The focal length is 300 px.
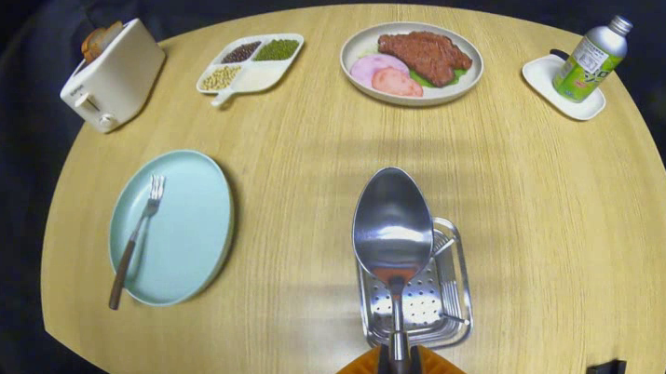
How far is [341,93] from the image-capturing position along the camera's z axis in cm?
40.6

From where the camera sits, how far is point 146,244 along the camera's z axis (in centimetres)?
34.7

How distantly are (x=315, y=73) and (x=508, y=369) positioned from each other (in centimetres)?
50.6

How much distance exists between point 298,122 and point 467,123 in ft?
0.70

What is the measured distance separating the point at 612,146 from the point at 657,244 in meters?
0.18

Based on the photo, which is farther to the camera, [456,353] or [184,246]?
[184,246]

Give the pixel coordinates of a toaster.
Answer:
[114,76]

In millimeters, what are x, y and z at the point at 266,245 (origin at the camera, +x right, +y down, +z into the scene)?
(-74, 70, 324)

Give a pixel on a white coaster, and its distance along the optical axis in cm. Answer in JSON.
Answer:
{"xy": [543, 76], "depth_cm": 36.9}

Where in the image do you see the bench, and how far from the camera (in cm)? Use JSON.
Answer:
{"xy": [561, 214], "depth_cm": 27.5}

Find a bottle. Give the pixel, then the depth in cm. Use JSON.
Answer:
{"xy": [591, 60], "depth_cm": 26.0}

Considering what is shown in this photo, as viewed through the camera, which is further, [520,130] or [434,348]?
[520,130]

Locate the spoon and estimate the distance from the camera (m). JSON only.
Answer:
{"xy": [392, 231], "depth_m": 0.141}

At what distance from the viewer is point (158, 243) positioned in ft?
1.13

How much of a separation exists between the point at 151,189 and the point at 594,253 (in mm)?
573

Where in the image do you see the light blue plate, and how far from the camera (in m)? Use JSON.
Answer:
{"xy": [188, 233], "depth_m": 0.341}

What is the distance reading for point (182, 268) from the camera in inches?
12.76

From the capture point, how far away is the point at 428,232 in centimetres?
13.8

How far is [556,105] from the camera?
1.098 ft

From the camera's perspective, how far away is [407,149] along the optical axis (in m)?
0.35

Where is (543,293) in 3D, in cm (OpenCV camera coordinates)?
(21.3, 12.3, 24.1)

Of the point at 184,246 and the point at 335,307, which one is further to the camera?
the point at 184,246

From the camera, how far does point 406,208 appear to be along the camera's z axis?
0.14m
